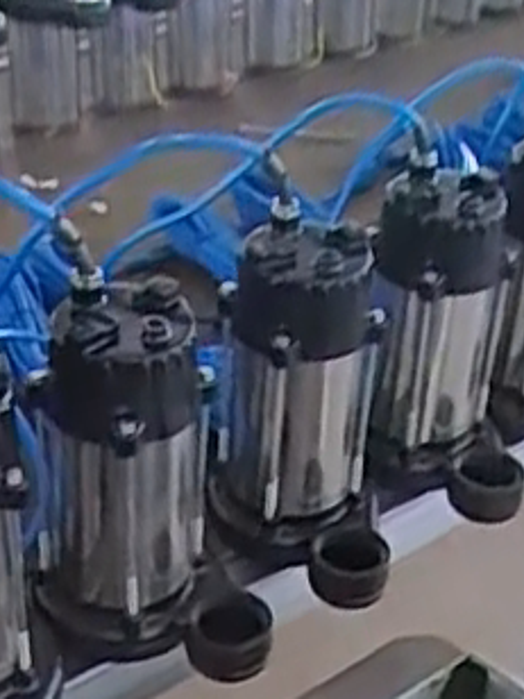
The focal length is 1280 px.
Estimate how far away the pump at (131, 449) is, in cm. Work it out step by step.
Edge pixels: (70, 222), (93, 659)
Physical size ≈ 27.3 cm
Apparent size = √((93 - 70)² + (659 - 222)²) = 438 px
Distance = focal length · physical size / apparent size = 1280 · 27.3 / 438 = 79.8 cm
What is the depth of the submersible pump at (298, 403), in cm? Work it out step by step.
Edge pixels: (298, 206), (311, 589)
Physical size ≈ 26.2 cm
Apparent size = √((311 - 298)² + (589 - 206)²) = 383 px
Distance = focal length · physical size / apparent size = 1280 · 26.2 / 383 = 87.6 cm
